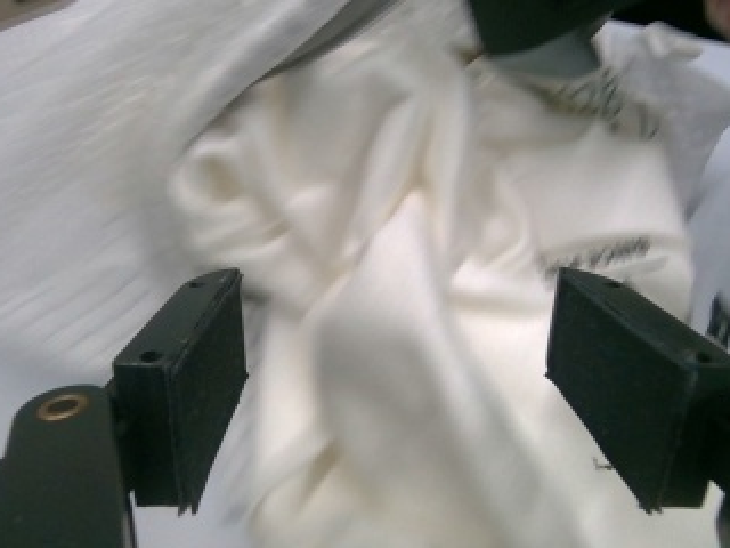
Of pixel (x=158, y=391) and pixel (x=69, y=373), which sits deeper in the scene? Pixel (x=69, y=373)
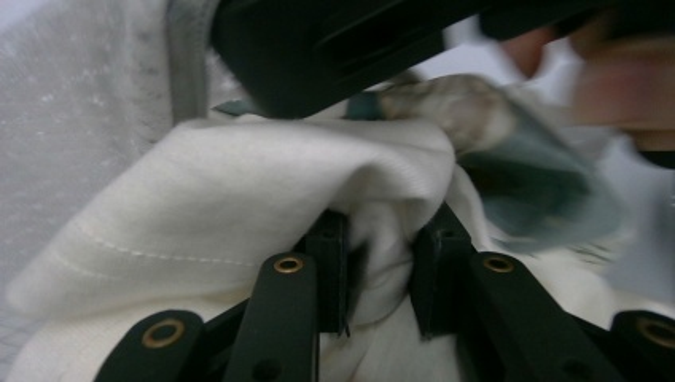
Of pixel (x=433, y=62) and pixel (x=66, y=279), which sits deeper in the scene? Pixel (x=433, y=62)
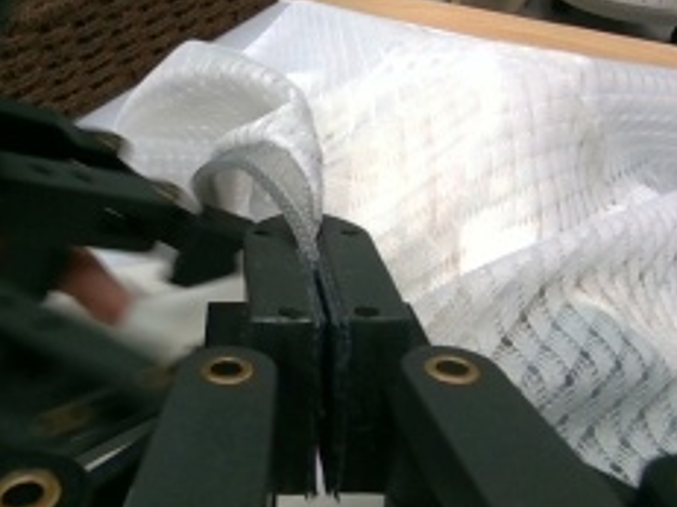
Of pixel (x=89, y=112) and pixel (x=95, y=147), which sits deeper in the scene? Pixel (x=89, y=112)
